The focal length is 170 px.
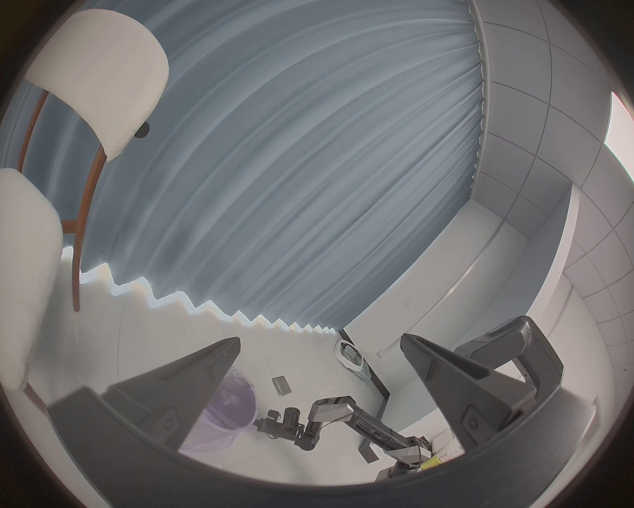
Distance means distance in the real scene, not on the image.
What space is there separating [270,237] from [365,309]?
1.76 m

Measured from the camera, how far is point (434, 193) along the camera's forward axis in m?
1.26

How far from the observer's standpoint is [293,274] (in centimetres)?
101.9

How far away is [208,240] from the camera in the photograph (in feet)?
2.14

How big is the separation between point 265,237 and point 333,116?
1.961 ft

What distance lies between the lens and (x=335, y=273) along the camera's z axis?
1238mm

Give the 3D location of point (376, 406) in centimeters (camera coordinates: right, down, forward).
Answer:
(60.7, 151.9, 130.4)

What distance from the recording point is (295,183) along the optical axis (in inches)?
26.47

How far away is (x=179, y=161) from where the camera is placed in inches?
15.03

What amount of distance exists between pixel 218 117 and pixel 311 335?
179.3 centimetres

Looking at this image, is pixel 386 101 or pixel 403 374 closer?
pixel 386 101

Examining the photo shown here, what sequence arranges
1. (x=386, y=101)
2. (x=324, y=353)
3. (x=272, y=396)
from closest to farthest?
(x=386, y=101) → (x=272, y=396) → (x=324, y=353)

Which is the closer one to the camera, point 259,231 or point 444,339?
point 259,231

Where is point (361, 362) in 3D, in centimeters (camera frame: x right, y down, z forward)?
(51.6, 124.2, 173.8)

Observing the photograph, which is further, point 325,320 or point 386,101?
point 325,320

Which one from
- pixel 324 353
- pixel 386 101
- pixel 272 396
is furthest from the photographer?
pixel 324 353

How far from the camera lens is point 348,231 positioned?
1015mm

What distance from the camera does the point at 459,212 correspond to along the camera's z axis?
6.272 ft

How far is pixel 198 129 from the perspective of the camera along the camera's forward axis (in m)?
0.36

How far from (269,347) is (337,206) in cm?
102.3

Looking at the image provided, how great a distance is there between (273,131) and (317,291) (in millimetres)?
1056

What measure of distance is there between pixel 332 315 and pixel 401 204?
3.989 ft

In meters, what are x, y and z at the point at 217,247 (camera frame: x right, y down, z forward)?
(-0.440, -0.028, 0.696)
